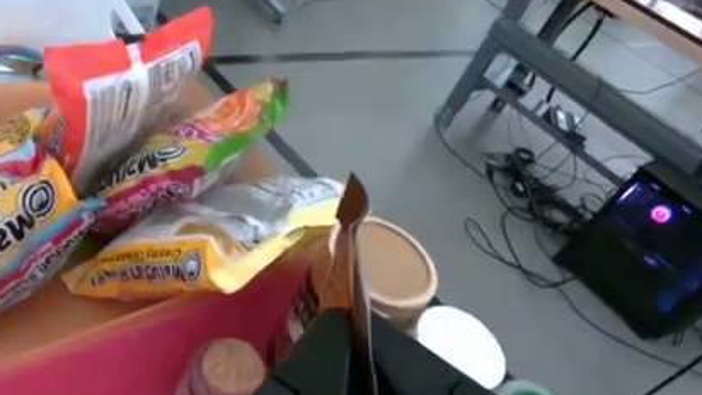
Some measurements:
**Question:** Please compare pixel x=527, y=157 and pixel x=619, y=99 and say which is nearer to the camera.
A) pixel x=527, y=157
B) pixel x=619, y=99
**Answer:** B)

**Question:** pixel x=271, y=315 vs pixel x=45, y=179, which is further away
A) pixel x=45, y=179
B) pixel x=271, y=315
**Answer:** B)

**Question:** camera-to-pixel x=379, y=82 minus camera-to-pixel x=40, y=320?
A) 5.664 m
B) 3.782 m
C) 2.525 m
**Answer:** C)

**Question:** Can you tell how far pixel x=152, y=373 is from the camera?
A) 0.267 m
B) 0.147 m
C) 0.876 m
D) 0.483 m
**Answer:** A)

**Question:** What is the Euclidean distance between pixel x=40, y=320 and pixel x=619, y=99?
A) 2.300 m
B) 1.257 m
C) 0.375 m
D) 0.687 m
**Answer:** A)

